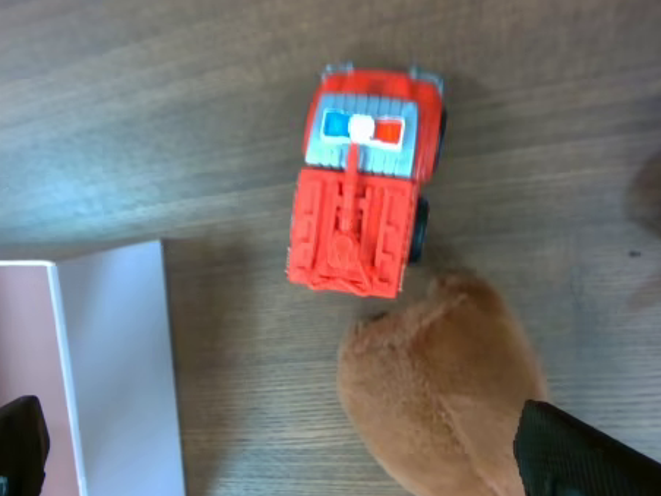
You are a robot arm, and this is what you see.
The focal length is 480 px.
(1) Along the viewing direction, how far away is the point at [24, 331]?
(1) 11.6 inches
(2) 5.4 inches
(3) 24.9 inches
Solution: 1
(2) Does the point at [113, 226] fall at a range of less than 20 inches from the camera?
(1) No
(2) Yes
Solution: 2
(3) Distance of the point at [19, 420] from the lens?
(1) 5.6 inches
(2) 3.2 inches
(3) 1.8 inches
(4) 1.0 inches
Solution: 2
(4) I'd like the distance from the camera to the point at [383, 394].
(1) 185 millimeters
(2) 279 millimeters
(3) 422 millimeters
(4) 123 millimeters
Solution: 1
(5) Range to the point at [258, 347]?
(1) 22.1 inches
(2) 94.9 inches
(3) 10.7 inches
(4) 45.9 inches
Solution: 3
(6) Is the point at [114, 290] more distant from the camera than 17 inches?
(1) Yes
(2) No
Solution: 2
